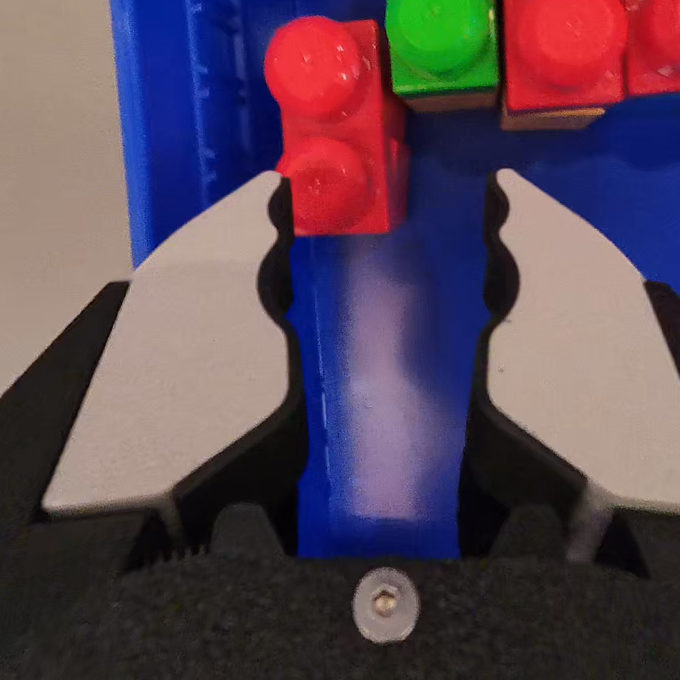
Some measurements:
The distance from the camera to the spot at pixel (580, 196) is 19.9cm.
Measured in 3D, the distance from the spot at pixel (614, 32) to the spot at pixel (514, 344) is 9.1cm.
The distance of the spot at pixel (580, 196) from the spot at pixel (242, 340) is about 16.6cm.
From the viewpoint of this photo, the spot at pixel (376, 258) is 22.7cm away.
